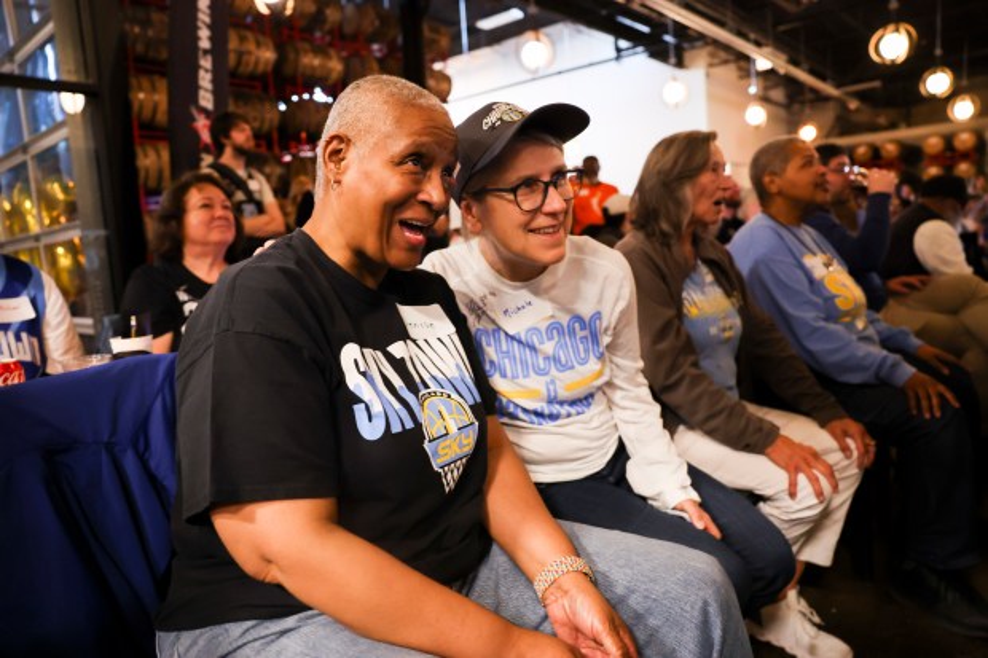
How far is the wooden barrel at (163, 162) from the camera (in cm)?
490.4
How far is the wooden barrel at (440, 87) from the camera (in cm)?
667.8
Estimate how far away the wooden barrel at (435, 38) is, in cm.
678.5
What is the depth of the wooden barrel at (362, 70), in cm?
632.8
